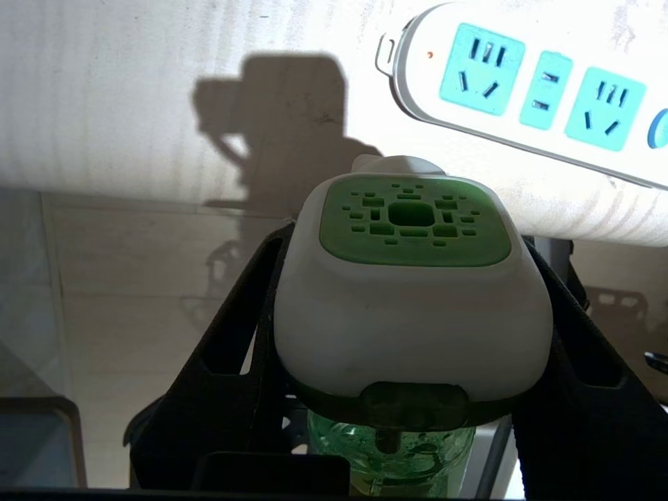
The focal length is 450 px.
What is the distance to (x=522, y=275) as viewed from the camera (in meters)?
0.080

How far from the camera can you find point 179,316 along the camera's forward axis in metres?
1.108

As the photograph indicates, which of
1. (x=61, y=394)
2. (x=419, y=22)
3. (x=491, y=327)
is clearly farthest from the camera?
(x=61, y=394)

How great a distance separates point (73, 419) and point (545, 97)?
1.355 metres

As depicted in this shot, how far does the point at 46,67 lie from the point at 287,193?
5.04 inches

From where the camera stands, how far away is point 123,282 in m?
1.069

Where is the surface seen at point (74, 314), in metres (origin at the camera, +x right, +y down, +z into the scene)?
(-0.620, 0.153, 1.104)

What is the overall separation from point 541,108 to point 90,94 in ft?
0.721

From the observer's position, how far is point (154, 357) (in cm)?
115.7

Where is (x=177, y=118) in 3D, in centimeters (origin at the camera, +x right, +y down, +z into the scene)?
(-8.0, -6.7, 23.5)

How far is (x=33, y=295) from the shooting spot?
1085mm

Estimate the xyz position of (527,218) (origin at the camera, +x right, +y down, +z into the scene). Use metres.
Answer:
(0.116, -0.019, 0.263)

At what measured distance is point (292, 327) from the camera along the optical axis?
0.081m

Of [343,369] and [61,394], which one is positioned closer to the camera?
[343,369]

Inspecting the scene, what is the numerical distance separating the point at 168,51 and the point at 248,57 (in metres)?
0.038

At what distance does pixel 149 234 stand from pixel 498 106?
948mm

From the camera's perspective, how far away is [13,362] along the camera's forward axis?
1.163 meters

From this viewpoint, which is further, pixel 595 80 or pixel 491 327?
pixel 595 80

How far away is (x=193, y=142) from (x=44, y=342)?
1.138m

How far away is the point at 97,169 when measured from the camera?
243 millimetres

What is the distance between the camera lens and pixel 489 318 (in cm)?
7.5

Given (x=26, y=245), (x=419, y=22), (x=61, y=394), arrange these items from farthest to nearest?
1. (x=61, y=394)
2. (x=26, y=245)
3. (x=419, y=22)

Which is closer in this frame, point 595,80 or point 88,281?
point 595,80
